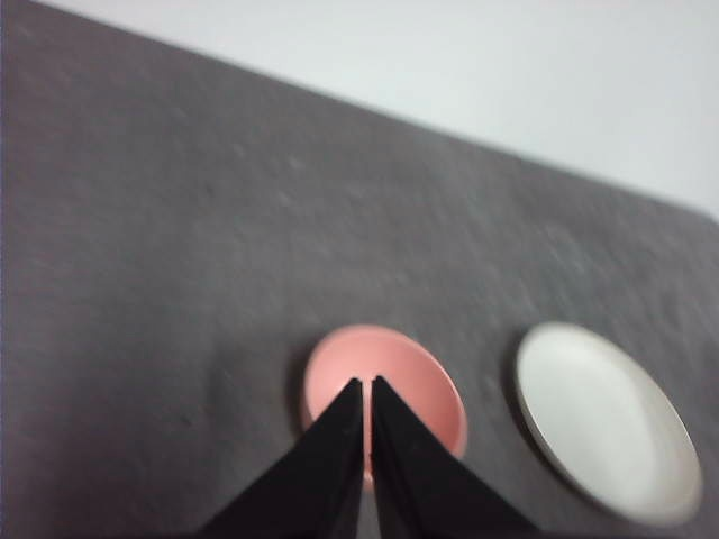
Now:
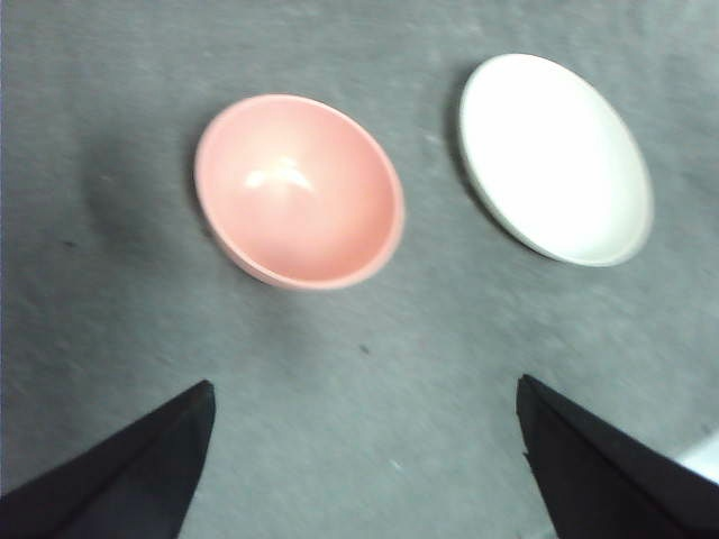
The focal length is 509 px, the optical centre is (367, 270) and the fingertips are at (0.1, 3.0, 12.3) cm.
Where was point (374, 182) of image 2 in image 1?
[445, 407]
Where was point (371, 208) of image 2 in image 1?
[440, 426]
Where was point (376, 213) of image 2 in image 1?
[443, 432]
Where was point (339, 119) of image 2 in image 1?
[421, 352]
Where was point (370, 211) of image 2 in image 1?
[439, 429]
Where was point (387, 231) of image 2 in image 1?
[450, 450]
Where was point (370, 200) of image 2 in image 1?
[440, 420]
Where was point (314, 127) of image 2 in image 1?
[400, 356]
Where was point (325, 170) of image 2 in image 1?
[406, 390]
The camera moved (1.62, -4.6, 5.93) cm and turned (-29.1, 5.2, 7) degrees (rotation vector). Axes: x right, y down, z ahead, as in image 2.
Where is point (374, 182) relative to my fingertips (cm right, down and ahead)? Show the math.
In image 1: (445, 407)
Lens distortion: small
Corrected for the turn = (445, 407) rotated by (29.1, -5.2, -7) degrees = (397, 135)
Parallax in y = 135 - 182 = -47 px
Pixels from centre = 135 - 270 = -135 px
Depth = (focal length * move down - pixels from centre * move ahead) / parallax = (509 * (-4.6) - (-135) * 5.93) / (-47) = (-2341.4 - (-800.55)) / (-47) = -1540.85 / (-47) = 32.8 cm
Right of the camera = (x - centre x) * depth / focal length = (374 - 367) * 32.8 / 509 = 0.5 cm
Down from the camera = (y - centre y) * depth / focal length = (182 - 270) * 32.8 / 509 = -5.7 cm
Offset = (right, down, depth) - fingertips = (0.5, -5.7, 32.8) - (0.1, 3.0, 12.3) = (0.4, -8.7, 20.5) cm
If I closed now, would that point be between the fingertips? no
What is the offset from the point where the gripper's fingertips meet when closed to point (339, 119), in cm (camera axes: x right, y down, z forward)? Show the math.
In image 1: (421, 352)
Lens distortion: small
Corrected for the turn = (421, 352) rotated by (29.1, -5.2, -7) degrees = (369, 81)
Parallax in y = 81 - 119 = -38 px
Pixels from centre = 81 - 270 = -189 px
Depth = (focal length * move down - pixels from centre * move ahead) / parallax = (509 * (-4.6) - (-189) * 5.93) / (-38) = (-2341.4 - (-1120.77)) / (-38) = -1220.63 / (-38) = 32.1 cm
Right of the camera = (x - centre x) * depth / focal length = (339 - 367) * 32.1 / 509 = -1.8 cm
Down from the camera = (y - centre y) * depth / focal length = (119 - 270) * 32.1 / 509 = -9.5 cm
Offset = (right, down, depth) - fingertips = (-1.8, -9.5, 32.1) - (0.1, 3.0, 12.3) = (-1.9, -12.5, 19.8) cm
If I closed now, would that point be between the fingertips? no
